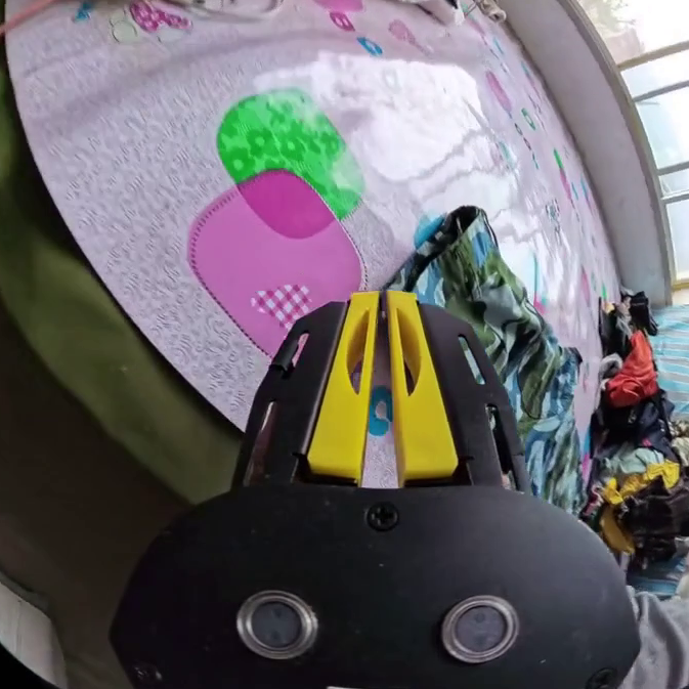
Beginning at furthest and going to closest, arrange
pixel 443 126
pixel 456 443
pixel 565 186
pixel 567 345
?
pixel 565 186 > pixel 567 345 > pixel 443 126 > pixel 456 443

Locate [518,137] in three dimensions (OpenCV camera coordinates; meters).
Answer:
(0.450, -0.526, 0.532)

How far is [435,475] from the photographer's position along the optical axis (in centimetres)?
6.5

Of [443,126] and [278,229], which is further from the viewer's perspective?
[443,126]

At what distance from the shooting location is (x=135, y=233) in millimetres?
155

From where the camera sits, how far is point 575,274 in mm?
705

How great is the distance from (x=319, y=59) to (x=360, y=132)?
101mm

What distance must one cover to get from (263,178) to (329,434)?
210mm

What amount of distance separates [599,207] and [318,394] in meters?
2.431

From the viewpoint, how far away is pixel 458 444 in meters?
0.068

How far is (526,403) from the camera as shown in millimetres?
407

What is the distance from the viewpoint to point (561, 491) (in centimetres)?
56.3

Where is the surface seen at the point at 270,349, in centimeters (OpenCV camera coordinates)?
(-5.5, 0.4, 21.2)

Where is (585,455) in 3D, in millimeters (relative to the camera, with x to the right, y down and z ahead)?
(817, 427, 757)

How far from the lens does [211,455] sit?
193 millimetres

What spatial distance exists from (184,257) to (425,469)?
7.50 inches

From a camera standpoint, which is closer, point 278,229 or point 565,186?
point 278,229

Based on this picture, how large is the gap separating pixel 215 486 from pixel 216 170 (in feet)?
0.769

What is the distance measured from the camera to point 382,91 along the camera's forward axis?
0.888 feet

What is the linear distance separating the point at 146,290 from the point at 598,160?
7.883 feet

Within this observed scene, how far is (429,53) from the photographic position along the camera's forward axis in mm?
336

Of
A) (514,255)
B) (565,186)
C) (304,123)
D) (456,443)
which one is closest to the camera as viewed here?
(456,443)

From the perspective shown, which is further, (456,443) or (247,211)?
(247,211)
